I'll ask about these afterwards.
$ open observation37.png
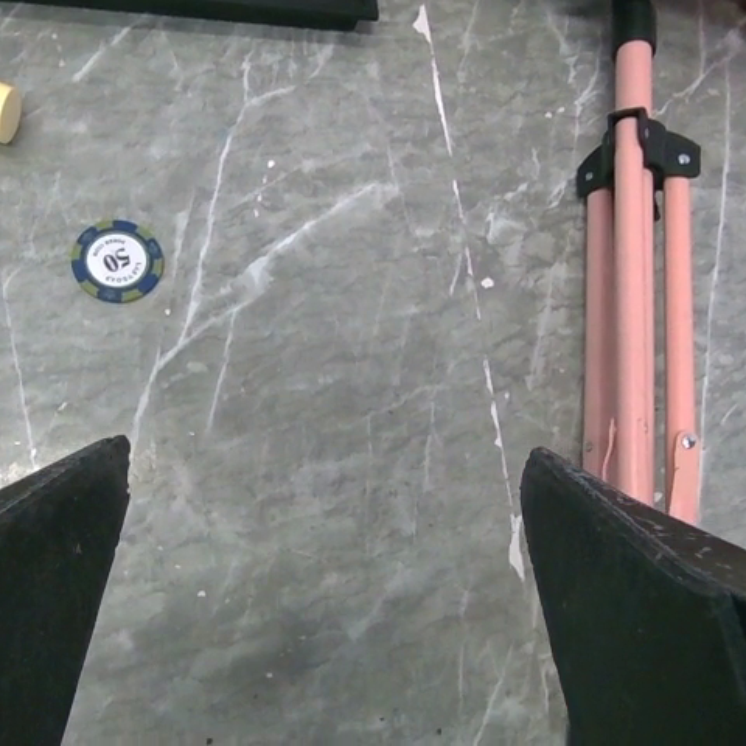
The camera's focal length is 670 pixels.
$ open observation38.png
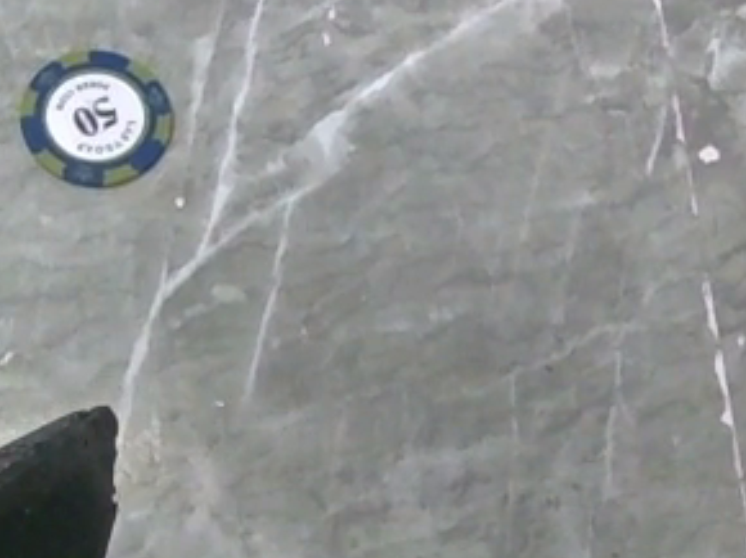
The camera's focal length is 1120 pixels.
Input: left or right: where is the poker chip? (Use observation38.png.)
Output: left
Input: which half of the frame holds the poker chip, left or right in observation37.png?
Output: left
